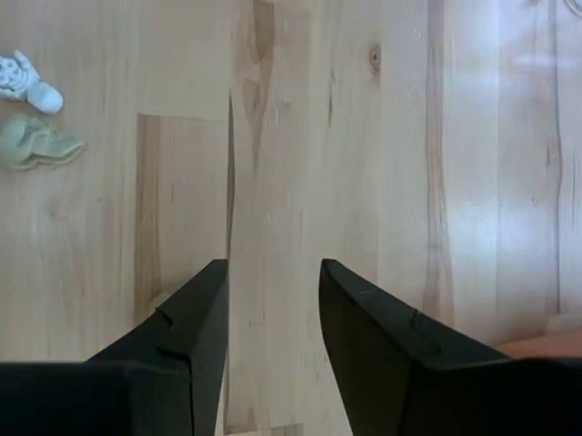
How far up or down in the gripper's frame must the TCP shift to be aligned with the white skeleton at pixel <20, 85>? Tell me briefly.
Shift 4.9 cm up.
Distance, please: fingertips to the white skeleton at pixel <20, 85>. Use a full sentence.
From the fingertips, the distance to the white skeleton at pixel <20, 85> comes to 13.3 cm.
